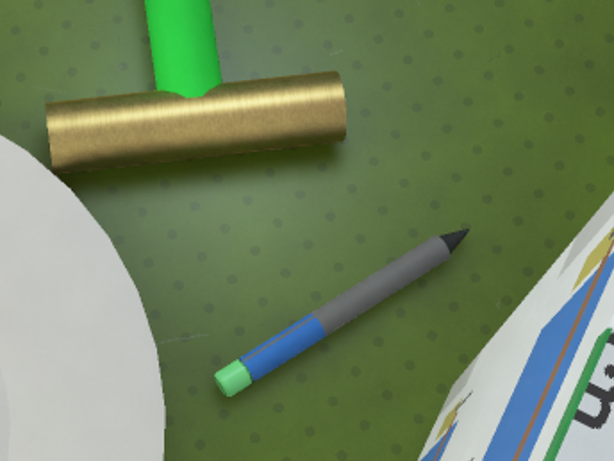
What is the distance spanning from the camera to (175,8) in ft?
2.042

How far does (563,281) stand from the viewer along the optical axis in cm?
42.8

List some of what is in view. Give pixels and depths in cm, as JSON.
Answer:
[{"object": "pen", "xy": [336, 313], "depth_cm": 60.7}, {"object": "hammer", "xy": [184, 41], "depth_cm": 61.8}]

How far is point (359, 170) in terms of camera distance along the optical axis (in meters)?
0.637

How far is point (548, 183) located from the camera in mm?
643

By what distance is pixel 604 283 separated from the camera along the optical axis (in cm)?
35.2

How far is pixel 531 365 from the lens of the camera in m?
0.408

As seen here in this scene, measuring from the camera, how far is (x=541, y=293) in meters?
0.464
